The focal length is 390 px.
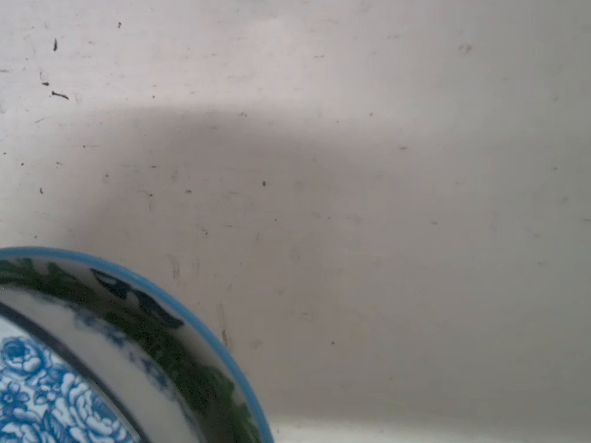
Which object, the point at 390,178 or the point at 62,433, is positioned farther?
the point at 390,178

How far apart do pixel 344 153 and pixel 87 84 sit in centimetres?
9.7

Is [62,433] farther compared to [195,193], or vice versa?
[195,193]

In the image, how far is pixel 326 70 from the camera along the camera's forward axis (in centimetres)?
14.4

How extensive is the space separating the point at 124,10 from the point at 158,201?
67mm

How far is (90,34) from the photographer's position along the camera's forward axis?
140mm

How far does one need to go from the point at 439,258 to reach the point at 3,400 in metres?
0.142

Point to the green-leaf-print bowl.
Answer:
[198, 379]

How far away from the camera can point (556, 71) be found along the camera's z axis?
0.149 meters

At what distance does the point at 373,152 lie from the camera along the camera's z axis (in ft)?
0.471

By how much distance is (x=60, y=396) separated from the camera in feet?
0.327

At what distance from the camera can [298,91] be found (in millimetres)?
143

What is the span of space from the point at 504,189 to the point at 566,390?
0.064m

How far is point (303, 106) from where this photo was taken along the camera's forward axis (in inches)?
5.62

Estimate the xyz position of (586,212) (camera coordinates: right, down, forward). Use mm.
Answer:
(89, -2, 147)

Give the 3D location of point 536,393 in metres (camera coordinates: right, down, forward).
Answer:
(0.076, 0.053, 0.143)

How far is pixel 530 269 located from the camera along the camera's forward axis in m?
0.145
